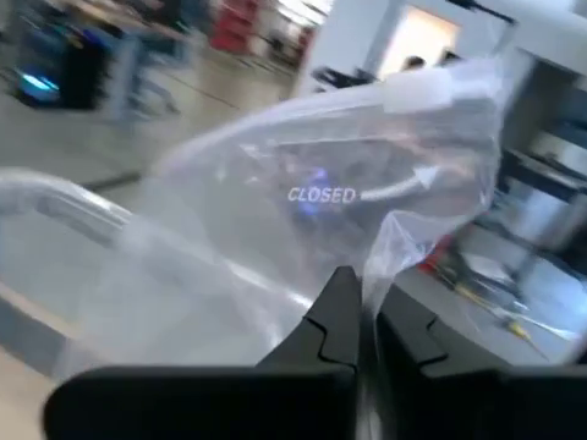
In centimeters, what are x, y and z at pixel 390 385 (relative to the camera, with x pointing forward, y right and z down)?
(7.1, 1.8, 3.0)

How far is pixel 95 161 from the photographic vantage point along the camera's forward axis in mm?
2341

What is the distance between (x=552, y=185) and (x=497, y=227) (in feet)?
3.486

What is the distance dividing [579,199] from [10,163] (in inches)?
135.04

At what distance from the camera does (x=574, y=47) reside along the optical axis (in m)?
3.551

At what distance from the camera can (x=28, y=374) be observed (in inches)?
11.45

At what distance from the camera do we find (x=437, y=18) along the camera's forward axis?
11.528ft

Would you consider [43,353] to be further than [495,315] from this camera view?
No

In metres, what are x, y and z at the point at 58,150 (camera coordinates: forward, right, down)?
(2.279, -1.312, -0.387)

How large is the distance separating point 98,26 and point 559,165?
3.394 m

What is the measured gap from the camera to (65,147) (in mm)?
2359

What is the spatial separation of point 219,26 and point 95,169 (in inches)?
118.94

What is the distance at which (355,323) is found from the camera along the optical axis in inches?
2.78

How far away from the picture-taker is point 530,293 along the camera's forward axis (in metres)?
3.179

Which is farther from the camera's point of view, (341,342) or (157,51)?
(157,51)

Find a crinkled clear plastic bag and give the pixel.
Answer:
[343, 171]

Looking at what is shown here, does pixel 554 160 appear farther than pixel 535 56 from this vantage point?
No

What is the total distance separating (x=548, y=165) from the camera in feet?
9.180
